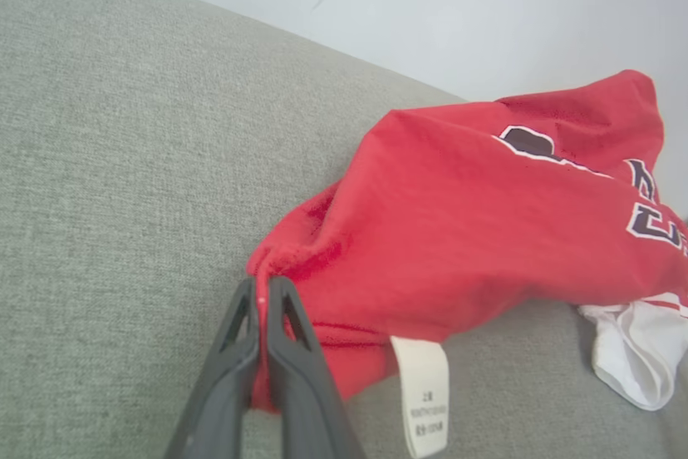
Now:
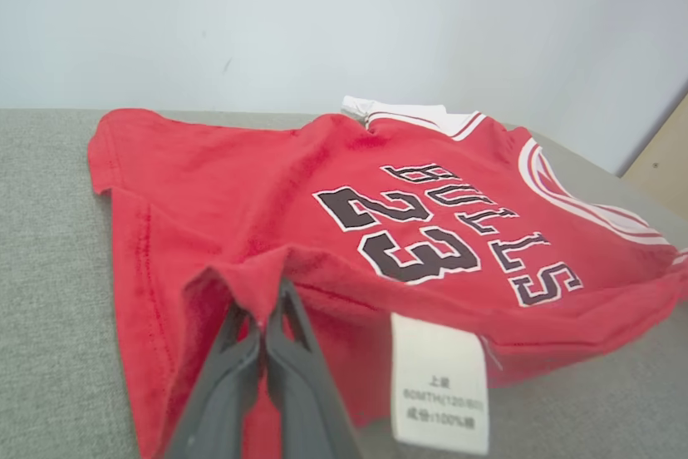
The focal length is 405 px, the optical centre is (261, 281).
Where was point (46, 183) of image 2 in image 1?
[142, 30]
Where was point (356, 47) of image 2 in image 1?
[455, 20]
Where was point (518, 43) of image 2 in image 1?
[614, 68]
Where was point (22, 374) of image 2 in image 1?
[96, 159]
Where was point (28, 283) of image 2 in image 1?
[113, 97]
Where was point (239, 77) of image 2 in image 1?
[332, 15]
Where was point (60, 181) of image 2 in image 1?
[154, 33]
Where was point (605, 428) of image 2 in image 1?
[578, 391]
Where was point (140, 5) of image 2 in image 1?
out of view
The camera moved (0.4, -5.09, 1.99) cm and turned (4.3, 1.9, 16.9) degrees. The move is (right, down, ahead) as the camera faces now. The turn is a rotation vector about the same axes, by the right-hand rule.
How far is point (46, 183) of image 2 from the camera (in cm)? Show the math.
Match in image 1: (142, 30)
Lens distortion: small
Without the rotation = (142, 30) rotated by (-4.3, -1.9, -16.9) degrees = (70, 112)
Shift in y = 112 - 183 = -71 px
Pixels from centre = 112 - 281 = -169 px
Depth = (focal length * move down - pixels from centre * move ahead) / shift = (405 * (-5.09) - (-169) * 1.99) / (-71) = (-2061.45 - (-336.31)) / (-71) = -1725.14 / (-71) = 24.3 cm
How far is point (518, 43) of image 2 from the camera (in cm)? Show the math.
Match in image 1: (614, 68)
Lens distortion: too large to triangulate
Depth ≈ 68.8 cm
